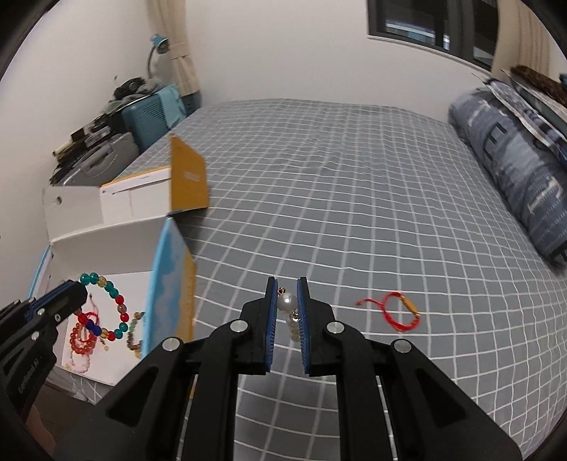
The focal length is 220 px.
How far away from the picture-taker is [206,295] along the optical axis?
318mm

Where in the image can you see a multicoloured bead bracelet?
[106,304]

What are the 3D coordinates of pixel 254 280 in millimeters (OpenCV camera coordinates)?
(-55, 79, 338)

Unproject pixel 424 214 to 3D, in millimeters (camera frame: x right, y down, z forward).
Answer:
(322, -39, 449)

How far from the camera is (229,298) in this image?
0.31 meters

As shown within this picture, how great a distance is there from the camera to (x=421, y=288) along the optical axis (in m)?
0.30

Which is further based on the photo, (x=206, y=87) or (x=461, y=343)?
(x=206, y=87)

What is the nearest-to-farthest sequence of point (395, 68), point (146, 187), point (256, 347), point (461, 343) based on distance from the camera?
point (256, 347)
point (461, 343)
point (146, 187)
point (395, 68)

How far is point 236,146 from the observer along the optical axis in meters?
0.74

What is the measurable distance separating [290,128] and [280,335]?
31.00 inches

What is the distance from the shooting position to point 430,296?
292 millimetres

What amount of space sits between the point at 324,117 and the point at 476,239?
772 mm

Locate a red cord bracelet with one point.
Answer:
(393, 310)

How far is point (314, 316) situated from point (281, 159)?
623 mm

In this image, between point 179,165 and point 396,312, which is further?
point 179,165

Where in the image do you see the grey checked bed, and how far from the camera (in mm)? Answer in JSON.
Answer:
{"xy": [337, 212], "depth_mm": 458}

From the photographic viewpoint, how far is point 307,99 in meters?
0.99

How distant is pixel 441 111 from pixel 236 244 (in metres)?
1.17

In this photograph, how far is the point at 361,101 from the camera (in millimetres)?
923

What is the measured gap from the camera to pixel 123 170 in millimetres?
770
